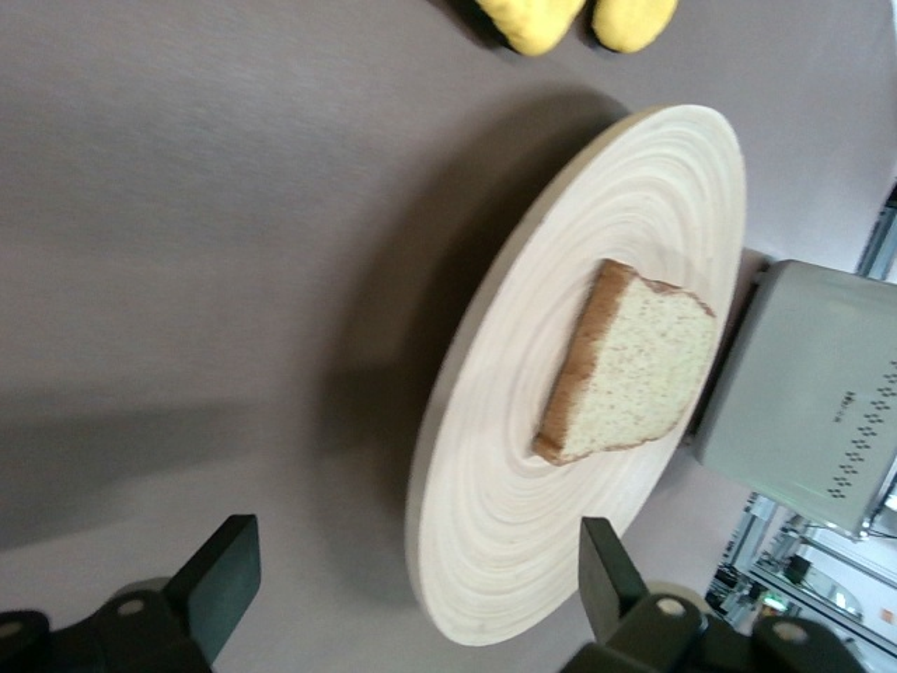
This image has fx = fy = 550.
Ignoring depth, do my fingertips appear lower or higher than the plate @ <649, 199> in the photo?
lower
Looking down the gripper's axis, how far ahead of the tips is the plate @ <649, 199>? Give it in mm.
roughly 130 millimetres
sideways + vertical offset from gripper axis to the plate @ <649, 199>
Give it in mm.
113 millimetres to the right / 126 millimetres up
